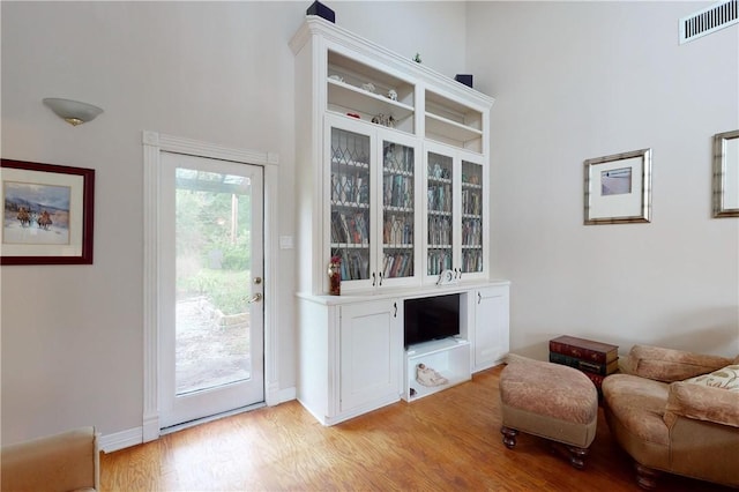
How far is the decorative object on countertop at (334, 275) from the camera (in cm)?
245.7
